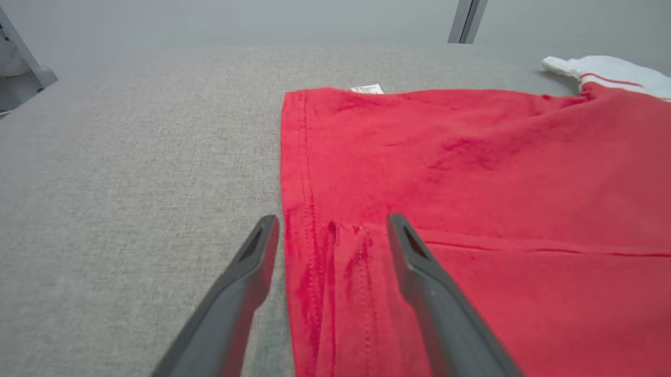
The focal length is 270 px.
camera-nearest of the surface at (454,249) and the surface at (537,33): the surface at (454,249)
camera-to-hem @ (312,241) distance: 13.5cm
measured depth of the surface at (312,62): 29.4cm
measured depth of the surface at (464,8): 60.6cm
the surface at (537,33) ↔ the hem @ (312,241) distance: 80.9cm
